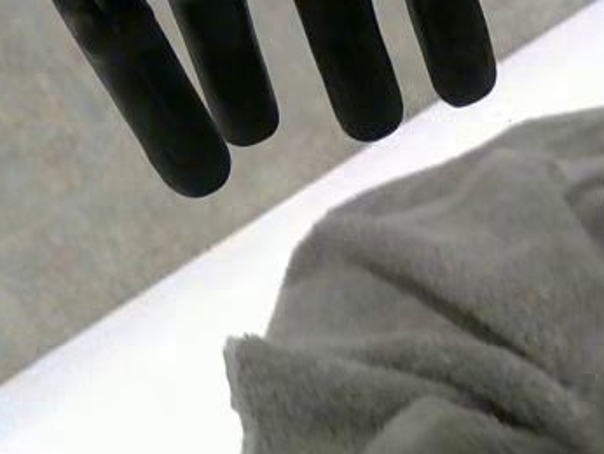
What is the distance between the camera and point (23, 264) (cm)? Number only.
73.0
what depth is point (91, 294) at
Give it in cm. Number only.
75.1
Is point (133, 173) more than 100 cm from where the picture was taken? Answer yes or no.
No
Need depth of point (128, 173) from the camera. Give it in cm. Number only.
73.0
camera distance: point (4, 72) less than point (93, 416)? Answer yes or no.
No
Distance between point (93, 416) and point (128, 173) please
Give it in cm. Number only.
26.1
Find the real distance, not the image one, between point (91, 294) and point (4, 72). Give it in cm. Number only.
23.4
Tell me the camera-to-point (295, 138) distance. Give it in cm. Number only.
75.8
